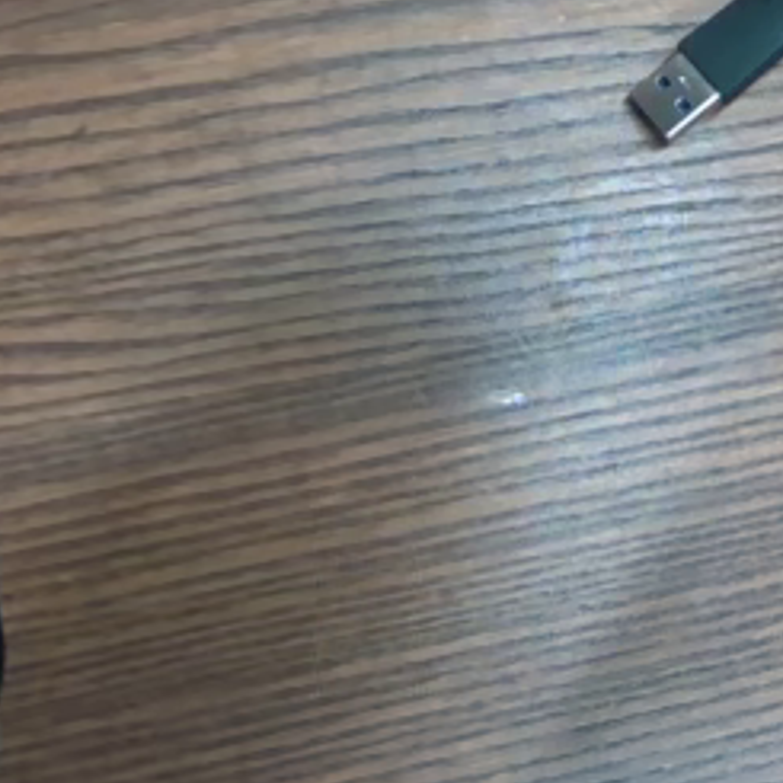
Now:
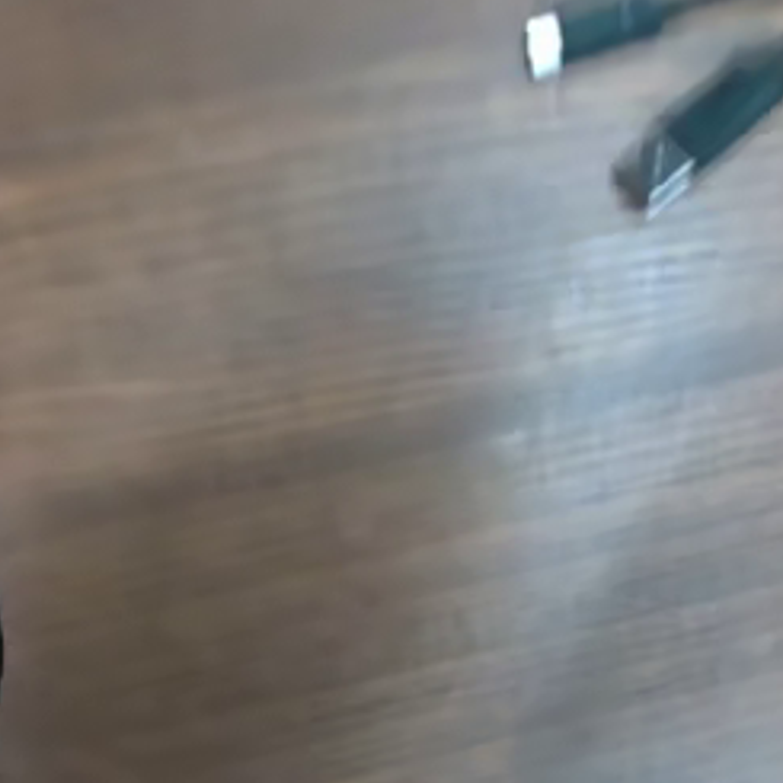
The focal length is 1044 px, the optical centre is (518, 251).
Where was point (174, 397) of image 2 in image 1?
[129, 342]
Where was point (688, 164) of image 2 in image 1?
[713, 98]
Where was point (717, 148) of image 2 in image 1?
[745, 80]
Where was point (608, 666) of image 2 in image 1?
[613, 654]
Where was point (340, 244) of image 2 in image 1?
[321, 175]
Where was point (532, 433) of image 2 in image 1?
[533, 392]
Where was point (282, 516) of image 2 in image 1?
[249, 478]
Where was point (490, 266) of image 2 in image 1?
[490, 204]
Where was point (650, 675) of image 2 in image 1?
[659, 665]
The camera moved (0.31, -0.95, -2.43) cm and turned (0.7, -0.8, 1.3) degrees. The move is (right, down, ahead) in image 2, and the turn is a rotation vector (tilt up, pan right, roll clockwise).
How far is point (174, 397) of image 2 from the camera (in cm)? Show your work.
In image 1: (129, 342)
Lens distortion: small
Without the rotation = (129, 342) rotated by (-0.7, 0.8, -1.3) degrees = (147, 363)
Parallax in y = 363 - 397 = -34 px
Pixels from centre = 363 - 251 = 112 px
Depth = (focal length * move down - pixels from centre * move ahead) / parallax = (1044 * (-0.95) - 112 * (-2.43)) / (-34) = (-991.8 - (-272.16)) / (-34) = -719.64 / (-34) = 21.2 cm
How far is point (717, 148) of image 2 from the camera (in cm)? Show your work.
In image 1: (745, 80)
Lens distortion: small
Without the rotation = (745, 80) rotated by (-0.7, 0.8, -1.3) degrees = (756, 87)
Parallax in y = 87 - 148 = -61 px
Pixels from centre = 87 - 251 = -164 px
Depth = (focal length * move down - pixels from centre * move ahead) / parallax = (1044 * (-0.95) - (-164) * (-2.43)) / (-61) = (-991.8 - 398.52) / (-61) = -1390.32 / (-61) = 22.8 cm
